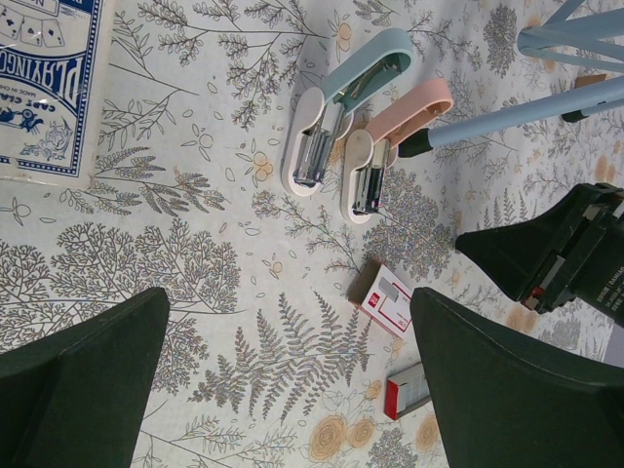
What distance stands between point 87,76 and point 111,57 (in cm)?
2.7

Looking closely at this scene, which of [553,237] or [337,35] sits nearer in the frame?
[337,35]

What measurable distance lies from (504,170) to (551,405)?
0.410 m

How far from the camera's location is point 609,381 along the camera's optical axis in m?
0.063

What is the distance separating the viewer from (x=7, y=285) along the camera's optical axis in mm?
187

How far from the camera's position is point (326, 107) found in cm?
25.4

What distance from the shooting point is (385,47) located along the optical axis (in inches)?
8.67

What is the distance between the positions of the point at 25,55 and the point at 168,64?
6.8 cm

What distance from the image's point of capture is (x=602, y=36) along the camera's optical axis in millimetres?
327

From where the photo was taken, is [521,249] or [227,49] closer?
[227,49]

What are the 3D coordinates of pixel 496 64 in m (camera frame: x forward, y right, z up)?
(0.397, 0.173, 0.158)

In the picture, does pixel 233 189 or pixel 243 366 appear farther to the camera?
pixel 243 366

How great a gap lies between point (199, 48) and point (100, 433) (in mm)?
196

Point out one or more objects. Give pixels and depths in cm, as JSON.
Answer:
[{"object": "blue stapler", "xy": [340, 97], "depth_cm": 25.8}]

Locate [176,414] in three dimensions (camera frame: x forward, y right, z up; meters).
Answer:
(0.252, -0.083, -0.111)

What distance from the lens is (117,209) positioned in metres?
0.212

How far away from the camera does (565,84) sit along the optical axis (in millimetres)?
488

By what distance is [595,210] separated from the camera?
282 mm
